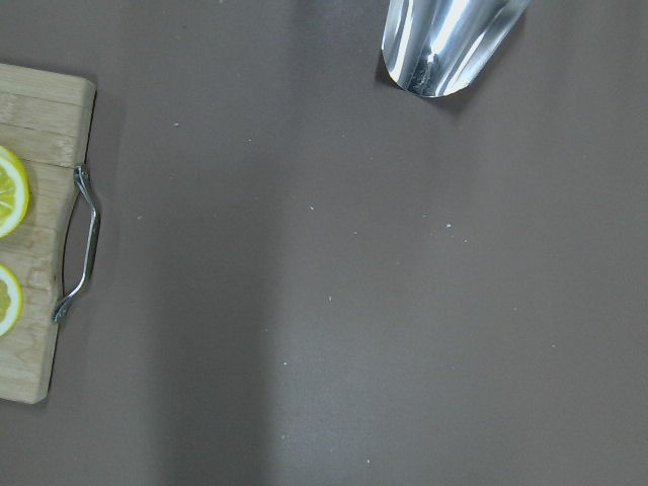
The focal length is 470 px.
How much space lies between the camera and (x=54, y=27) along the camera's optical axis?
1.141 feet

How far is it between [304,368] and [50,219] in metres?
0.215

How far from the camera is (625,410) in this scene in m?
0.358

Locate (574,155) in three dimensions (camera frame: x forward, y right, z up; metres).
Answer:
(0.350, 0.187, 0.065)

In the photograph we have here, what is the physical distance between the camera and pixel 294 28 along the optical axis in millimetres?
348

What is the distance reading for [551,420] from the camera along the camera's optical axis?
35.8 centimetres

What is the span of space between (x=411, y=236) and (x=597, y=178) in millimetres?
146

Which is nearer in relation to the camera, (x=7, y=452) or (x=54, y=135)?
(x=54, y=135)

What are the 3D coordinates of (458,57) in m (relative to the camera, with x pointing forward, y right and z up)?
(0.326, 0.093, 0.128)

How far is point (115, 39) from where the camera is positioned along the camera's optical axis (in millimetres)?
348

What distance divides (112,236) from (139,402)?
0.422 ft

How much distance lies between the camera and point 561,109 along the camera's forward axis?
0.349 metres

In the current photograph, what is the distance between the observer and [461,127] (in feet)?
1.148

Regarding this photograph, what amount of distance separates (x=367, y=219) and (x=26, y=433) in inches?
12.18

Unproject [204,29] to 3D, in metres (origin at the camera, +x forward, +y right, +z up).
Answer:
(0.348, -0.090, 0.157)

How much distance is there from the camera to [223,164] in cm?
35.1

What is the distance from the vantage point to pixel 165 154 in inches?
13.82

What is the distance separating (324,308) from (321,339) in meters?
0.024

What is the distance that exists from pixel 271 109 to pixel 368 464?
280mm
